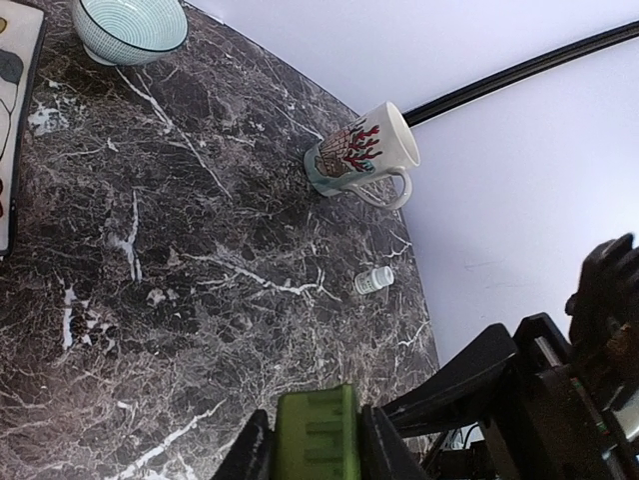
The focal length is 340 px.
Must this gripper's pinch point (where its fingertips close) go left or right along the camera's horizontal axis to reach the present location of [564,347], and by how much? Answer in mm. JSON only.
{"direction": "right", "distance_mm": 112}

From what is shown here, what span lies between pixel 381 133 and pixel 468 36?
40.5 cm

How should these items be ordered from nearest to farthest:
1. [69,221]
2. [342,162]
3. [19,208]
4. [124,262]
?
[19,208]
[69,221]
[124,262]
[342,162]

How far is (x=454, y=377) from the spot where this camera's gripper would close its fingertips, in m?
0.067

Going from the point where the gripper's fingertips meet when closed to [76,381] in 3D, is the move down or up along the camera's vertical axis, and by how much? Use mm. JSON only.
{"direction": "down", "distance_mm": 31}

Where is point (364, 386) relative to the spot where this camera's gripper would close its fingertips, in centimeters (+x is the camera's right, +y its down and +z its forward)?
(6.8, 13.4, 32.5)

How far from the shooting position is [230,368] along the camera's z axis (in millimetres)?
265

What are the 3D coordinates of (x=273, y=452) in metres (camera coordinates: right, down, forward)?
(-0.010, 0.056, 0.079)

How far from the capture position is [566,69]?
60.1 cm

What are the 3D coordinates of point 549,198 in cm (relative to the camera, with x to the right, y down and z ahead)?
(53.3, -9.6, 63.4)

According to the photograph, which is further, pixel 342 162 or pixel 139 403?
pixel 342 162

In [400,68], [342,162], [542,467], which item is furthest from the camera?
[400,68]

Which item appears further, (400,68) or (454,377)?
(400,68)

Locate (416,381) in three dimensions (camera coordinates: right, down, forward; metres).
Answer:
(0.189, 0.249, 0.559)

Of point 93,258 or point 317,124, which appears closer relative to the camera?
point 93,258

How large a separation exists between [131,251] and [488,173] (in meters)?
0.761

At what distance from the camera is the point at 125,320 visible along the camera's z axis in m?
0.206

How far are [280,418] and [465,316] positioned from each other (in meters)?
0.752

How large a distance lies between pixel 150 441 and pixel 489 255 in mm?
744

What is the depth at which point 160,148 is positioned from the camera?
0.272 meters

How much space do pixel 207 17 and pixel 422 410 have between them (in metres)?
0.487

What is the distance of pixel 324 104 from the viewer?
1.955 feet

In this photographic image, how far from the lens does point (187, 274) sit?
26.2 centimetres

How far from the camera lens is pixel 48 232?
0.578 feet

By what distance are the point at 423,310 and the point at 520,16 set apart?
2.138 feet

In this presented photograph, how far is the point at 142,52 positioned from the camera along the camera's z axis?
0.209 meters

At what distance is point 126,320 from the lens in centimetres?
20.7
